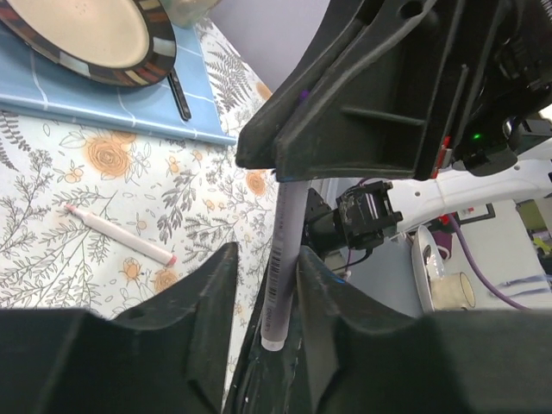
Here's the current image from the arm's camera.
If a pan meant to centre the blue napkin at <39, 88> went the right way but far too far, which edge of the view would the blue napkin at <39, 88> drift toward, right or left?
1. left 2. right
2

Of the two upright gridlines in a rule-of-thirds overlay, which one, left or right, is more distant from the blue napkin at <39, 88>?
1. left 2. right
2

